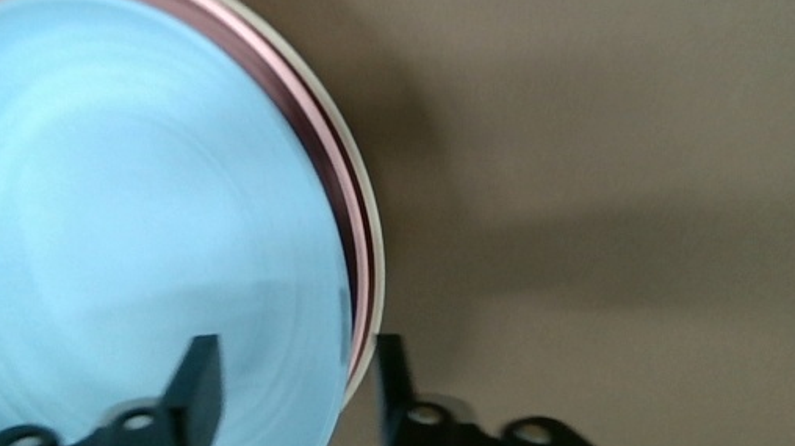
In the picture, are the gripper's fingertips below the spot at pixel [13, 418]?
Nope.
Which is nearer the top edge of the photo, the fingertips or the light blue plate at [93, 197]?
The light blue plate at [93, 197].
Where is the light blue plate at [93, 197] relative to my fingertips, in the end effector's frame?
7.3 centimeters to the left, then 3.6 centimeters up, then 5.1 centimeters forward.
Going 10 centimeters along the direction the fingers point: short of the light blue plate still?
Nope.
